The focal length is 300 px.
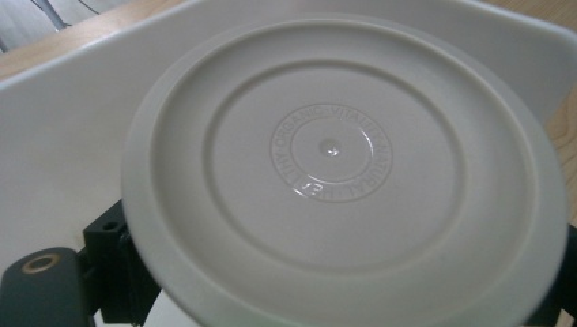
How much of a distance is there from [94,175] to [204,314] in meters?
0.109

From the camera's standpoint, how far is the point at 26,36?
1449 millimetres

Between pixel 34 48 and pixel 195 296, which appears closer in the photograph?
pixel 195 296

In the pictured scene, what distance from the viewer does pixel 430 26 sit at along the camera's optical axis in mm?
119

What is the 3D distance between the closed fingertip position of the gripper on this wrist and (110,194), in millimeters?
100

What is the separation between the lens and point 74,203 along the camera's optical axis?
132 millimetres

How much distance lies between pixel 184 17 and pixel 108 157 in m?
0.069

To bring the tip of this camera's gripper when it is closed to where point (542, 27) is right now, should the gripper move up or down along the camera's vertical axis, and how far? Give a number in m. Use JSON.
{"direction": "up", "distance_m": 0.051}

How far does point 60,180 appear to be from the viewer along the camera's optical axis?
0.123 meters

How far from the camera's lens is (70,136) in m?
0.116

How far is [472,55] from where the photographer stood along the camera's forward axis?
11.3cm

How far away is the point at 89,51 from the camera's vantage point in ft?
0.345

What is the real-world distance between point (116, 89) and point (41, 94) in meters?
0.024

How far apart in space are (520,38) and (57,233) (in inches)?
7.95

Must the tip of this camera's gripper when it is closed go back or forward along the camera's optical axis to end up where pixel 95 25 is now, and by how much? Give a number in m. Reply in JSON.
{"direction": "forward", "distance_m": 0.187}

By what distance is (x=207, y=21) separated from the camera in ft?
0.420

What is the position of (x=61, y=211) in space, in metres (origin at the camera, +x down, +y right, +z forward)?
(0.021, -0.101, 0.130)

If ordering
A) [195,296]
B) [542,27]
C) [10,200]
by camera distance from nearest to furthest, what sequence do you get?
1. [195,296]
2. [542,27]
3. [10,200]

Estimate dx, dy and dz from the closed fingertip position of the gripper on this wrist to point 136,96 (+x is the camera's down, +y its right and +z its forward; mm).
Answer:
(-36, -74, 12)

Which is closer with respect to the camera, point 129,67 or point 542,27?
point 542,27

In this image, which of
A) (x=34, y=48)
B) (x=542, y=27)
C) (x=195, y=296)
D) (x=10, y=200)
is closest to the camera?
(x=195, y=296)

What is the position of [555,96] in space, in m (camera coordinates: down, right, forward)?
(-0.023, 0.090, 0.099)

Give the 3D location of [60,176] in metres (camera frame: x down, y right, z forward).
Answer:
(0.005, -0.095, 0.122)

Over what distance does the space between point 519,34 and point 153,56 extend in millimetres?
135

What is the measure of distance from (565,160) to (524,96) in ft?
0.335

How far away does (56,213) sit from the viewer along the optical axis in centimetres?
12.9

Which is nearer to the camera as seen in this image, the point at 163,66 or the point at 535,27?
the point at 535,27
